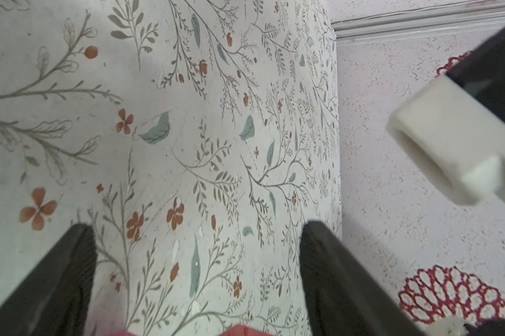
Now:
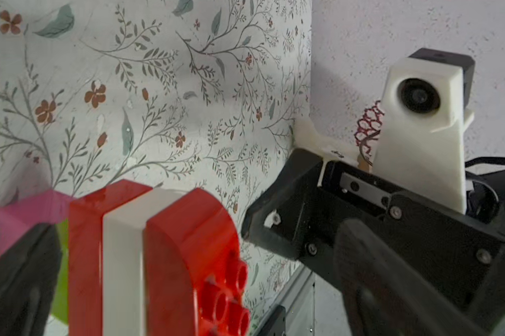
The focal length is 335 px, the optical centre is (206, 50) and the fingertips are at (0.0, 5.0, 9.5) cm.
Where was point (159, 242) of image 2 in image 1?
out of view
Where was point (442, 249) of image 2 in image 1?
out of view
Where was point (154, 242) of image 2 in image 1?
out of view
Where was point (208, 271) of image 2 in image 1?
out of view
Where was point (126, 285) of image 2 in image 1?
out of view
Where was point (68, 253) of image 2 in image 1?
out of view
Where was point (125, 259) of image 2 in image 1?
out of view
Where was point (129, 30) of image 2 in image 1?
[207, 147]
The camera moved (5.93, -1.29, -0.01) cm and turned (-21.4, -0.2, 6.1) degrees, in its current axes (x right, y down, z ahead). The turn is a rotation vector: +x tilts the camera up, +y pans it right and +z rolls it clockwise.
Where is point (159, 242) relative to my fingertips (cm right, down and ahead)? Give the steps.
Same point in image 1: out of view, so can't triangulate
Depth by eye ≈ 11.1 cm
Right of the camera ≈ -1.5 cm
Down from the camera ≈ 6.0 cm
From the fingertips = (right, down, depth) - fingertips = (-1.5, 6.0, 11.1) - (0.0, 5.0, 9.5) = (-1.5, 1.0, 1.6) cm
Between the fingers? maybe
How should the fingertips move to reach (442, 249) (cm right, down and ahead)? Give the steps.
Same point in image 1: out of view, so can't triangulate
Depth by eye ≈ 17.1 cm
Right of the camera ≈ 12.2 cm
Down from the camera ≈ 9.5 cm
From the fingertips = (right, down, depth) - fingertips = (12.2, 9.5, 17.1) - (0.0, 5.0, 9.5) = (12.2, 4.5, 7.6) cm
Between the fingers? no
